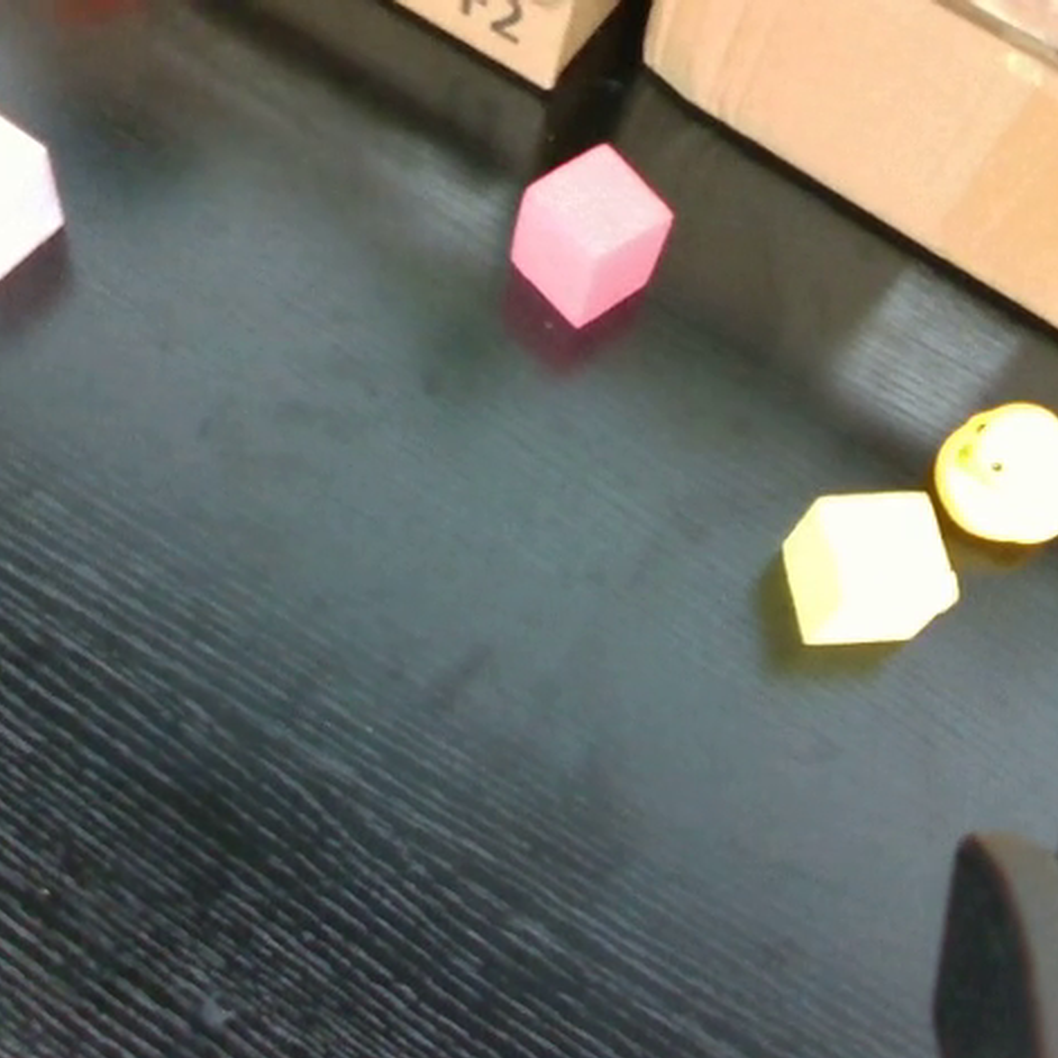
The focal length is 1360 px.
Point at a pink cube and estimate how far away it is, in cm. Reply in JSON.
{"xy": [591, 230], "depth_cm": 44.6}
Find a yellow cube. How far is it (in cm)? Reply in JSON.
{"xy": [865, 560], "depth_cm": 41.1}
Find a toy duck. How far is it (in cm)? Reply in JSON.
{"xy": [1016, 472], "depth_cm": 44.0}
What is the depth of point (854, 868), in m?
0.409
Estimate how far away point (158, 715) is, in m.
0.393
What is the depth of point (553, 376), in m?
0.465
